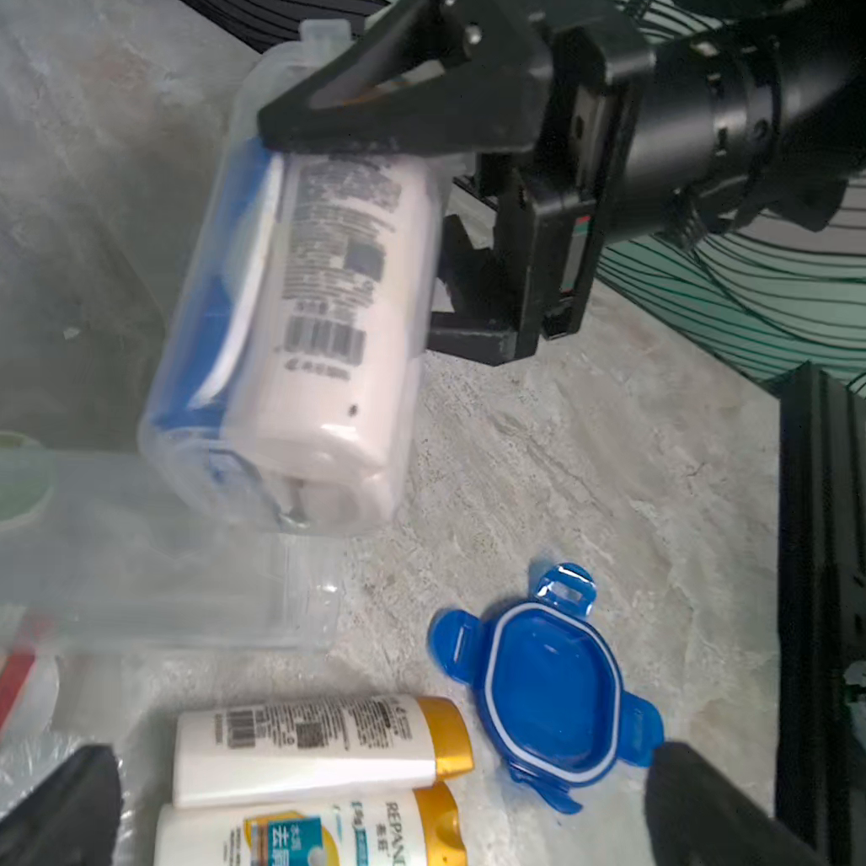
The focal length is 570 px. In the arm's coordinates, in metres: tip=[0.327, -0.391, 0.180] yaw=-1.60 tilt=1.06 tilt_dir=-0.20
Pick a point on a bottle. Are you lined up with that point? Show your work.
Bottle: pixel (332, 745)
Where the gripper would land, going straight down: (267, 801)
Offset right in the picture ≈ 0.023 m
Offset up in the picture ≈ 0.018 m
Picture right, in the arm's axes = (cos(yaw), sin(yaw)) = (cos(-1.60), sin(-1.60)) = (-0.029, -1.000)
Picture up, in the arm's axes = (-sin(yaw), cos(yaw)) = (1.000, -0.029)
Move = offset right · picture right + offset up · picture up = 0.023 · (-0.029, -1.000) + 0.018 · (1.000, -0.029) = (0.017, -0.024) m
Target = tip + move = (0.327, -0.391) + (0.017, -0.024) = (0.344, -0.415) m
Length of the move = √(0.017² + (-0.024)²) = 0.029 m
Lined up (within 0.02 m)? 0.029 ≥ 0.02, so no
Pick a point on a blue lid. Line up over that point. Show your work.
Blue lid: pixel (562, 718)
Where the gripper would land, going straight down: (267, 801)
Offset right in the picture ≈ 0.148 m
Offset up in the picture ≈ 0.036 m
Picture right, in the arm's axes = (cos(yaw), sin(yaw)) = (cos(-1.60), sin(-1.60)) = (-0.029, -1.000)
Picture up, in the arm's axes = (-sin(yaw), cos(yaw)) = (1.000, -0.029)
Move = offset right · picture right + offset up · picture up = 0.148 · (-0.029, -1.000) + 0.036 · (1.000, -0.029) = (0.032, -0.149) m
Target = tip + move = (0.327, -0.391) + (0.032, -0.149) = (0.359, -0.540) m
Length of the move = √(0.032² + (-0.149)²) = 0.152 m
Lined up before the move (within 0.02 m)? 0.152 ≥ 0.02, so no
